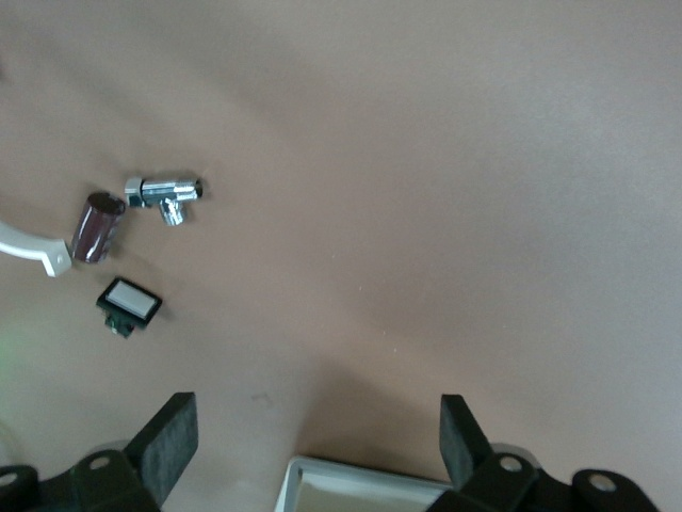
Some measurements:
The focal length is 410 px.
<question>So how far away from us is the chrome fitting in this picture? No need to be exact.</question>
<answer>about 330mm</answer>
